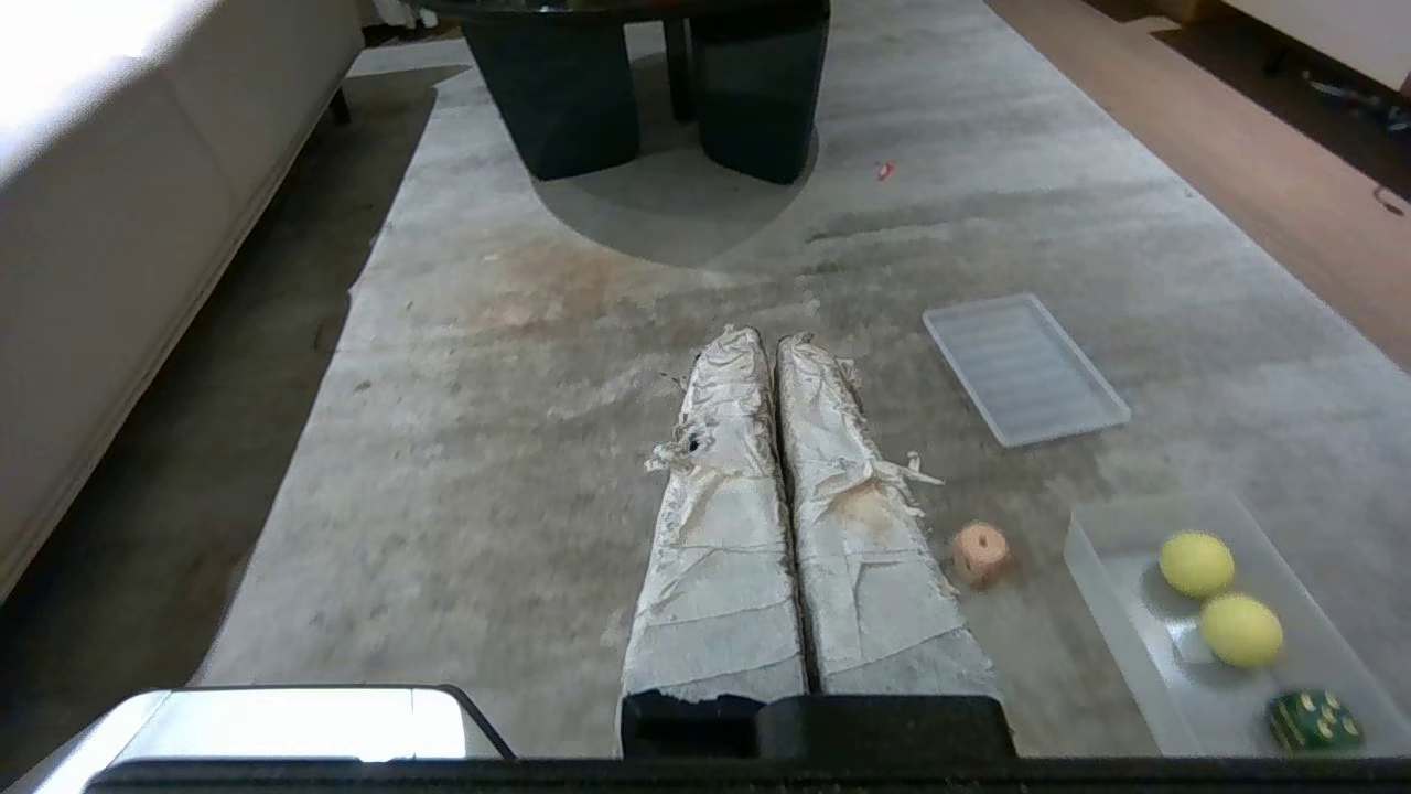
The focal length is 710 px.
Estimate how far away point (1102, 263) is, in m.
1.16
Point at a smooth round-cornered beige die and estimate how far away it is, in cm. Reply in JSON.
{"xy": [979, 554], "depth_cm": 76.4}
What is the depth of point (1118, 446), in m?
0.90
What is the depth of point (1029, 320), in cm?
107.5
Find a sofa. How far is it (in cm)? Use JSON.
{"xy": [100, 67], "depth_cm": 94.1}
